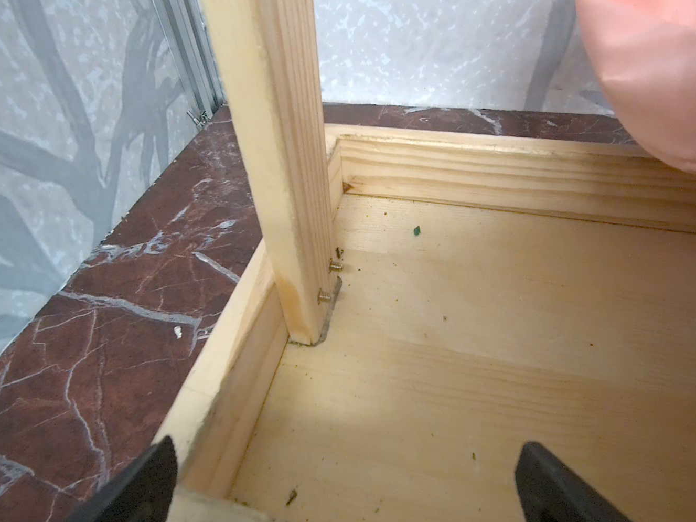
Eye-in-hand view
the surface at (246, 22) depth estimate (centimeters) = 9.6
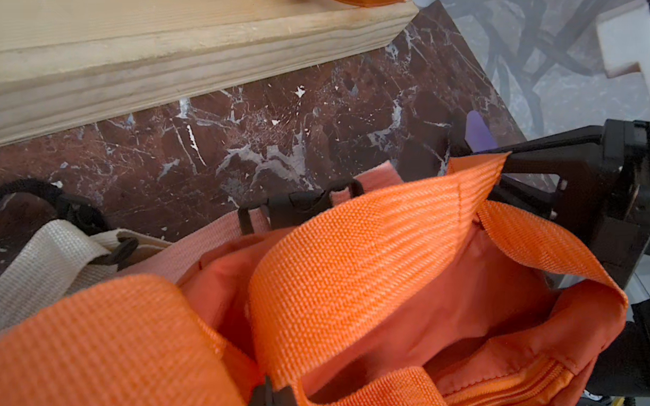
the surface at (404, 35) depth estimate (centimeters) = 50.5
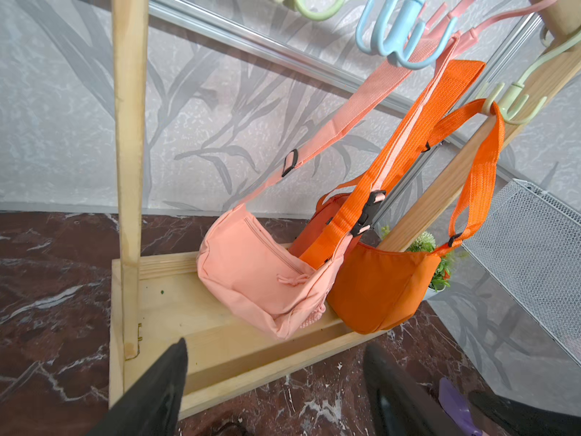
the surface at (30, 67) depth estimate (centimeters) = 34.2
